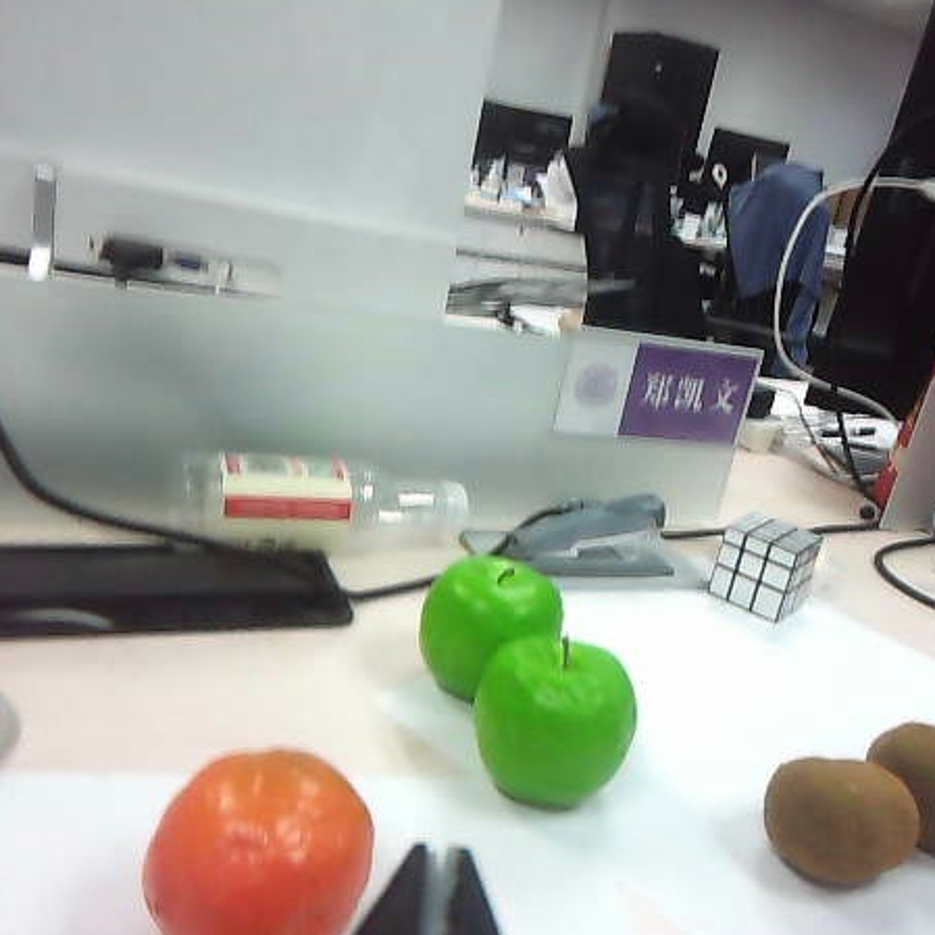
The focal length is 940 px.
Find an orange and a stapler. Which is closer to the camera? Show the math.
Orange: pixel (259, 852), depth ≈ 30.9 cm
Stapler: pixel (598, 534), depth ≈ 70.1 cm
Compare the depths: 30.9 < 70.1
Answer: orange
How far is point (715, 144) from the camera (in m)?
6.557
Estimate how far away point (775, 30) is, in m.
6.494
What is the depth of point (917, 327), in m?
1.085
